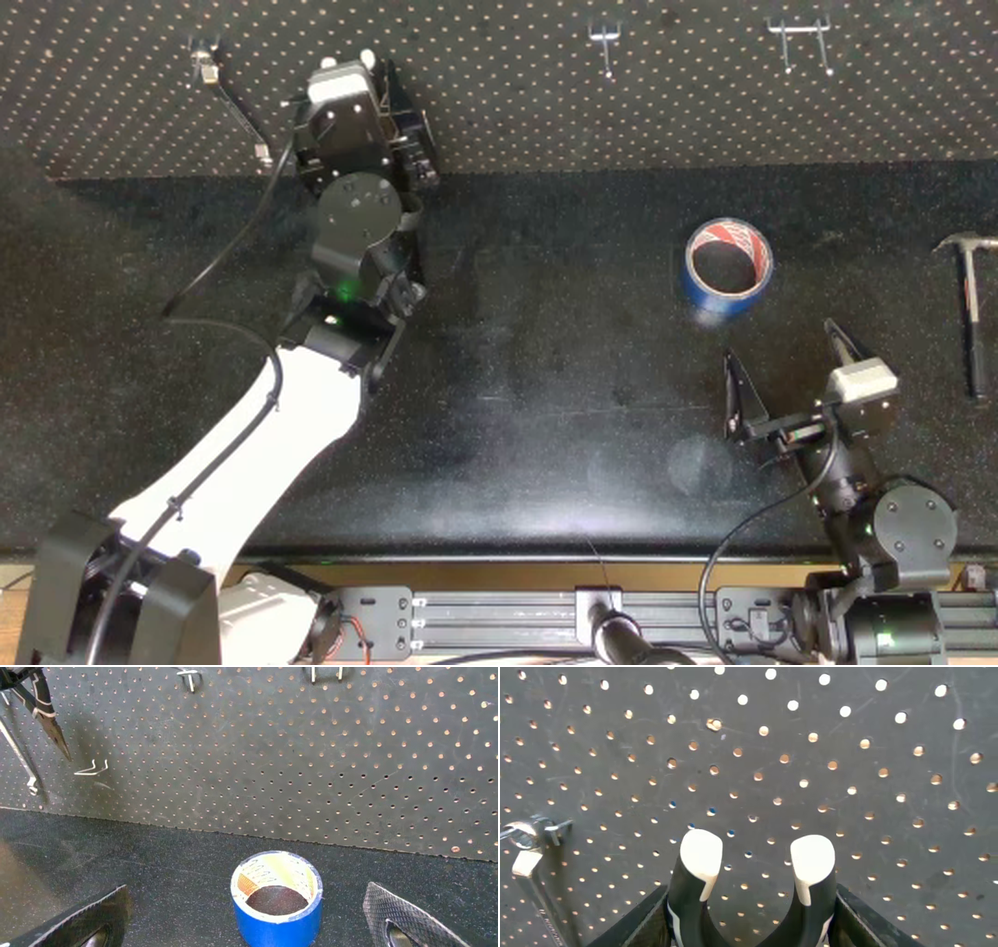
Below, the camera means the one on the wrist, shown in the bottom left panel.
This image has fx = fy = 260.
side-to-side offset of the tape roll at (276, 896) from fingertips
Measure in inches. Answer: Estimate: 1.2 in to the right.
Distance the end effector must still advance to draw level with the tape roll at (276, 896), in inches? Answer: Roughly 5.5 in ahead of the tips.
